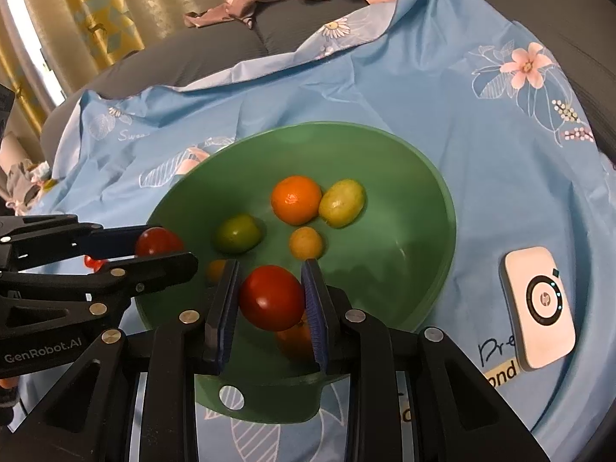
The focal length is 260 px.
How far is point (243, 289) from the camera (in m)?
0.106
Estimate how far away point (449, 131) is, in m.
0.275
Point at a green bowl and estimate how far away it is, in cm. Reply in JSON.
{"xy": [391, 259], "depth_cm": 17.7}
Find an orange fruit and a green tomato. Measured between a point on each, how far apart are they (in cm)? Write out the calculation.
Orange fruit: at (295, 197), depth ≈ 22.2 cm
Green tomato: at (238, 234), depth ≈ 22.4 cm
Offset in the image plane ≈ 5.8 cm
Depth offset = 22.4 − 22.2 = 0.2 cm
Total distance = √(offset in the image plane² + depth offset²) = √(5.8² + 0.2²) = 5.8 cm
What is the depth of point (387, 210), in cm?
19.8
